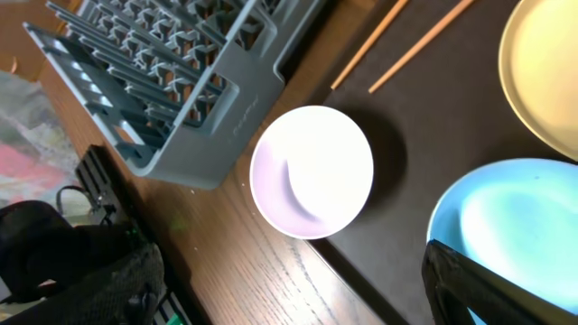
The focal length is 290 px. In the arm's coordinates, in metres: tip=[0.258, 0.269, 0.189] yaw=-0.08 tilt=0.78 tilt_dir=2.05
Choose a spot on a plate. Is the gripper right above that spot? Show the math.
Plate: at (538, 45)
Where the gripper would land: (387, 240)
Error right in the picture: about 0.126 m
Error up in the picture: about 0.153 m
Picture right, in the arm's axes = (cos(yaw), sin(yaw)) = (cos(-0.08), sin(-0.08)) = (0.997, -0.080)
Picture up, in the arm's axes = (-sin(yaw), cos(yaw)) = (0.080, 0.997)
Move = error right * picture right + error up * picture up = 0.126 * (0.997, -0.080) + 0.153 * (0.080, 0.997) = (0.138, 0.142) m
New position = tip + move = (0.258, 0.269) + (0.138, 0.142) = (0.396, 0.411) m
Length of the move = sqrt(0.138^2 + 0.142^2) = 0.198 m
Lined up (within 0.02 m)? 0.198 >= 0.02, so no
